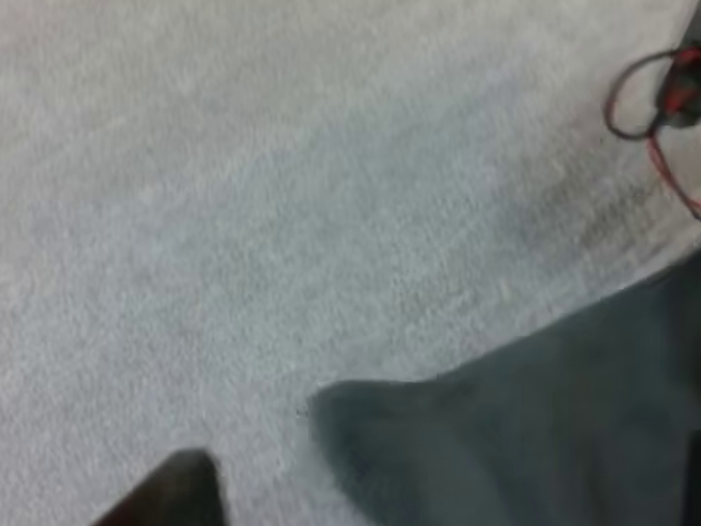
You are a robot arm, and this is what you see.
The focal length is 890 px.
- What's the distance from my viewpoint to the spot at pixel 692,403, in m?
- 0.400m
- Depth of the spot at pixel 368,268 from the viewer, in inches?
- 17.4in
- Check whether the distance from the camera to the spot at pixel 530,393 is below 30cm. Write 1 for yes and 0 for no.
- 0
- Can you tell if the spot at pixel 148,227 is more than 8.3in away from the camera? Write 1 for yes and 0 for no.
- 1
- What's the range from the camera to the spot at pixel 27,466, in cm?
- 37.7cm
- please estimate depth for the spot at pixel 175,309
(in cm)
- 42.0cm
